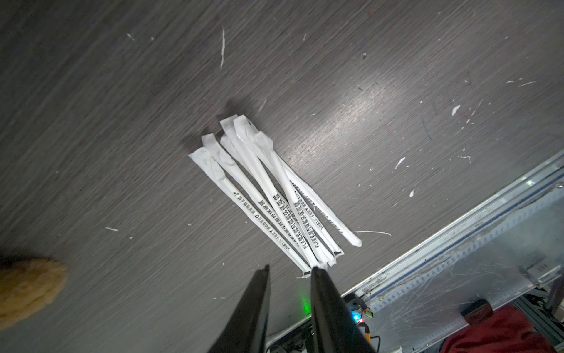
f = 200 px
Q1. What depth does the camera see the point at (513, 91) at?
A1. 8.6 in

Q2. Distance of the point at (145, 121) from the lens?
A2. 5.9 in

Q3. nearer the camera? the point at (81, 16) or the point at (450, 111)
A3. the point at (81, 16)

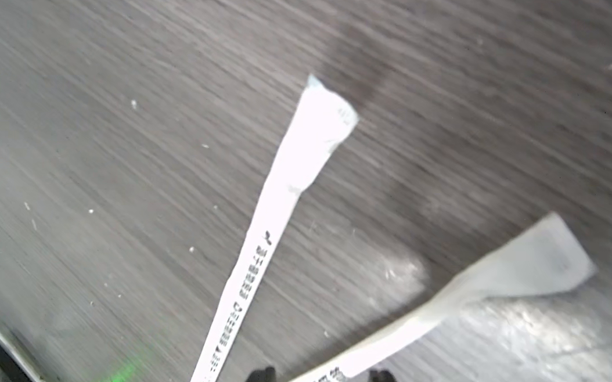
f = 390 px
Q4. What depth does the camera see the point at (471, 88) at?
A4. 3.3 in

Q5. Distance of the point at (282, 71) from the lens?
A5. 4.3 in

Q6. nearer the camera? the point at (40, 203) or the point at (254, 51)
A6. the point at (254, 51)

